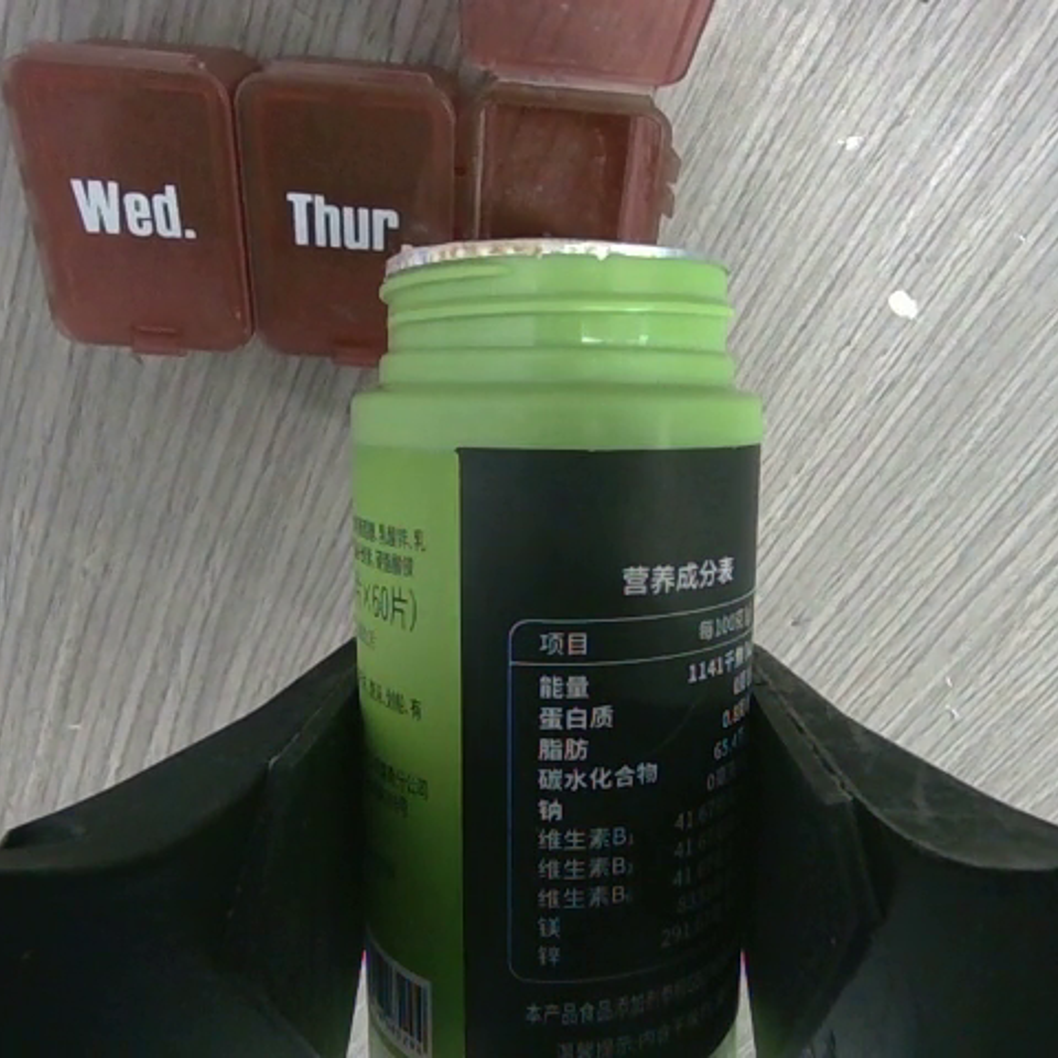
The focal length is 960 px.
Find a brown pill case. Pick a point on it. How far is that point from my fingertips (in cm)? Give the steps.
Where the fingertips would meet: at (547, 648), depth ≈ 14.9 cm
Brown pill case: at (234, 177), depth ≈ 12.6 cm
Ahead = object depth - fingertip depth = 12.6 - 14.9 = -2.3 cm
Right of the fingertips ≈ -4.1 cm
Down from the fingertips ≈ -6.5 cm
Straight-line distance = √(ahead² + right² + down²) = √((-2.3)² + (-4.1)² + (-6.5)²) = 8.0 cm
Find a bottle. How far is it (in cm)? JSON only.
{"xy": [558, 424], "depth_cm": 9.2}
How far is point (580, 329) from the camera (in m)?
0.094
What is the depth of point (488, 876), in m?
0.077
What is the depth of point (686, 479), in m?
0.096
